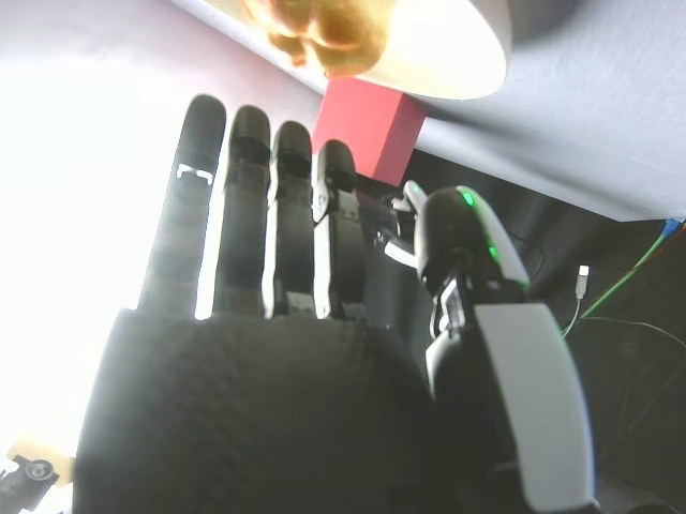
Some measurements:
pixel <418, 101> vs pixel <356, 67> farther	Pixel <418, 101>.
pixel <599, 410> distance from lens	102.4 cm.
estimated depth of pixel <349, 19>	16.2 cm.
